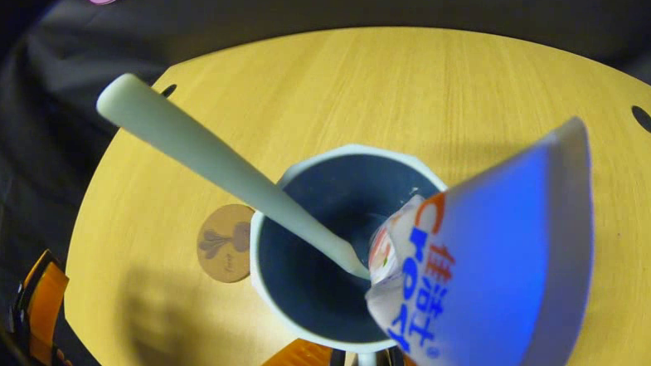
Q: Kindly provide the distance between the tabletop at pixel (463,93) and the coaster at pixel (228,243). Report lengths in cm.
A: Around 29.5 centimeters.
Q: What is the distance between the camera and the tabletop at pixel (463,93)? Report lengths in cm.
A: It's about 24.4 centimeters away.
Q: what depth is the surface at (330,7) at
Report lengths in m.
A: Estimated at 0.346 meters.
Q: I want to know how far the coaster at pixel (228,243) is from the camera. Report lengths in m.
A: The camera is 0.236 meters from the coaster at pixel (228,243).
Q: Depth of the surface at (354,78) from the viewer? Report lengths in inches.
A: It's 11.6 inches away.
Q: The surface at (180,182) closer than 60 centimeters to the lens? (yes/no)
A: Yes
